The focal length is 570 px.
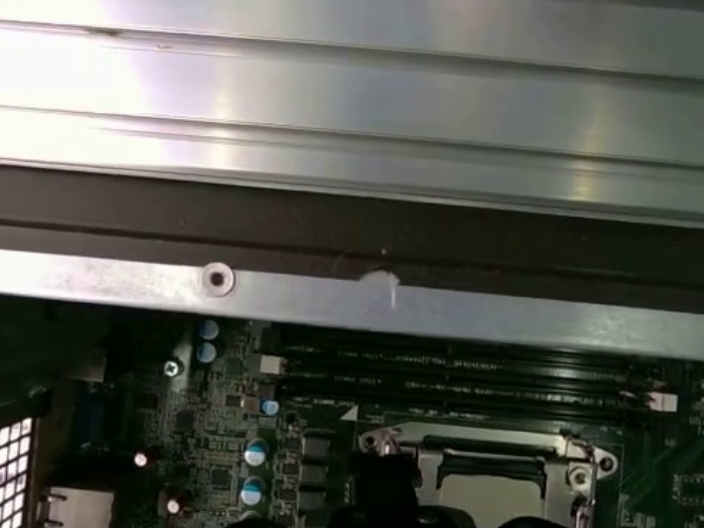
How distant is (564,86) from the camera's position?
0.25 m

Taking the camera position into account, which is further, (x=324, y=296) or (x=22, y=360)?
(x=22, y=360)

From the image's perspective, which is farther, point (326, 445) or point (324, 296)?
point (326, 445)

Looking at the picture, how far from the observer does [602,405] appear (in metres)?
0.23

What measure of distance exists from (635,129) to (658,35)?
44 millimetres

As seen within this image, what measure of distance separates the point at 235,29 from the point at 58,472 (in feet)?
0.64

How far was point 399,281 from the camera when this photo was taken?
0.263 ft

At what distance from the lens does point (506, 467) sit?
222 mm

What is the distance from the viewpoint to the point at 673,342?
0.08 m

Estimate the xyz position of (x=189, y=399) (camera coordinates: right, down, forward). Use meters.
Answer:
(-0.065, 0.054, 0.227)

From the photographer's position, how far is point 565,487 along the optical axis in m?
0.22

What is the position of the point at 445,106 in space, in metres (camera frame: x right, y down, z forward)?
(0.041, -0.069, 0.248)

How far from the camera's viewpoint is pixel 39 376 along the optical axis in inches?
6.17

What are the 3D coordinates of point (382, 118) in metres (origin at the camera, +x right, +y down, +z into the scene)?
(0.013, -0.064, 0.248)

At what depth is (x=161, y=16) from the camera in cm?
25.1

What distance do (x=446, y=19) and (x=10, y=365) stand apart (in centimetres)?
21.2

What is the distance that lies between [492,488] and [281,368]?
9.3cm

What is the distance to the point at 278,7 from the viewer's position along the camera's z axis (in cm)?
24.8

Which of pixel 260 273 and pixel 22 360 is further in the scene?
pixel 22 360

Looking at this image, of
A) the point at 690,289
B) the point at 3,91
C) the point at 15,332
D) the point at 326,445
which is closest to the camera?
the point at 690,289

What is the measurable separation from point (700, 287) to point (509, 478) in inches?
6.28

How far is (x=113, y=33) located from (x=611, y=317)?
0.25 metres

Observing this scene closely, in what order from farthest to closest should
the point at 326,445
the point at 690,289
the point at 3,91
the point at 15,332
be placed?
the point at 3,91 > the point at 326,445 > the point at 15,332 > the point at 690,289
